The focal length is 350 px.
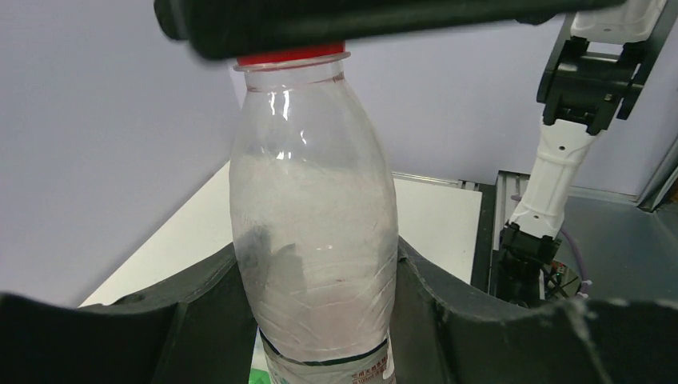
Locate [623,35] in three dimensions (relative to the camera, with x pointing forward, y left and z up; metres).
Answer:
(0.326, -0.273, 0.153)

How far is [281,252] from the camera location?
0.096 metres

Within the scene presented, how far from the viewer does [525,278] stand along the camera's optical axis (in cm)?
60.2

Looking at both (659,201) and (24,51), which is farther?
(659,201)

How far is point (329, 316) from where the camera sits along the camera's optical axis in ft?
0.334

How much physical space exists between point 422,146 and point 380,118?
0.129 m

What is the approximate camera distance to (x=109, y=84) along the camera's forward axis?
2.136 ft

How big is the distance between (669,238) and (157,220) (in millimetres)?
1093

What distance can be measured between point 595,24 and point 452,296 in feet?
1.254

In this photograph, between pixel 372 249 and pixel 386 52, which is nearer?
pixel 372 249

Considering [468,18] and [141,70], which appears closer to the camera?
[468,18]

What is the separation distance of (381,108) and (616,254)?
0.576m

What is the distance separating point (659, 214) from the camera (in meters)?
0.716

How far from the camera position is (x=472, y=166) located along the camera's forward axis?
2.851 ft

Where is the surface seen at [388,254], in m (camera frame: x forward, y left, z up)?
(0.107, -0.016, -0.018)

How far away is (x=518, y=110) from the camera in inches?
29.39

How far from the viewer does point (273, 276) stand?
99 millimetres
